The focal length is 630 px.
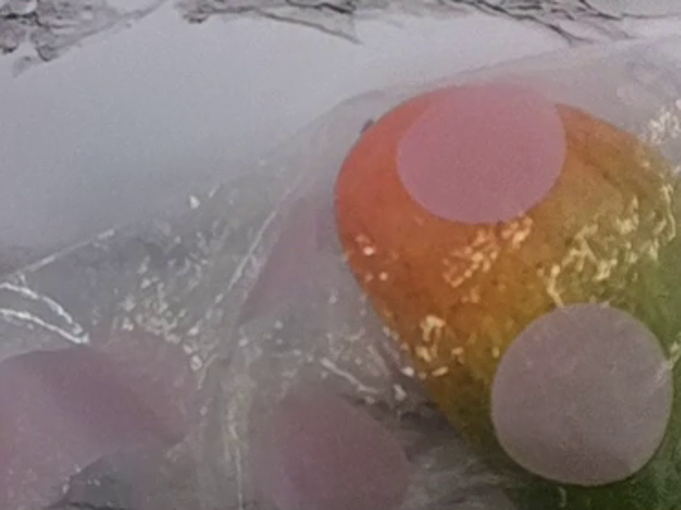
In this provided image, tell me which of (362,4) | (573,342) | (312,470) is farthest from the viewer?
(362,4)

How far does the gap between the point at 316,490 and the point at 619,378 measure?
0.216 ft

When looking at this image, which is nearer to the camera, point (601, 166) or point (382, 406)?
point (601, 166)

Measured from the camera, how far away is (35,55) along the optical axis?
166 mm

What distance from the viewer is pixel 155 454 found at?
135mm

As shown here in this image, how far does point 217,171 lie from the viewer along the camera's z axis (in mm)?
151

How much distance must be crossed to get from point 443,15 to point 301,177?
0.195ft

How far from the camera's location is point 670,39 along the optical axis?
0.505ft

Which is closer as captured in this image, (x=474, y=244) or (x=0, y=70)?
(x=474, y=244)

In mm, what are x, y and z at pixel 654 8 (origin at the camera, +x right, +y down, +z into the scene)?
(91, -69, 157)

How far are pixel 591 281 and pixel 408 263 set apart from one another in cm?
3.3

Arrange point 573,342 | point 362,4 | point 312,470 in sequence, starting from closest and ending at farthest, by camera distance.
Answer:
point 573,342
point 312,470
point 362,4

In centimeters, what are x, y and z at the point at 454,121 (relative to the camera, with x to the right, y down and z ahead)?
(2.2, -2.5, 11.9)

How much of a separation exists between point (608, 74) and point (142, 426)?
0.474 ft

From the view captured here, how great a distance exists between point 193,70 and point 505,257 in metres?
0.10

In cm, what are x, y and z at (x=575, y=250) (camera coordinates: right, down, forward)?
(4.1, -0.1, 10.5)

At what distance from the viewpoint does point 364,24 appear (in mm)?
160

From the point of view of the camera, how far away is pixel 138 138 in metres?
0.16

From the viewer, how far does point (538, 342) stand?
10.3 cm

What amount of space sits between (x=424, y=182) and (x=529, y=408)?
44 millimetres

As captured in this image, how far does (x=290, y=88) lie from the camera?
0.16m

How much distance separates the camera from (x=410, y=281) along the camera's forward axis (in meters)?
0.11

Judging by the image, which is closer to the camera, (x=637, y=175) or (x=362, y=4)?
(x=637, y=175)
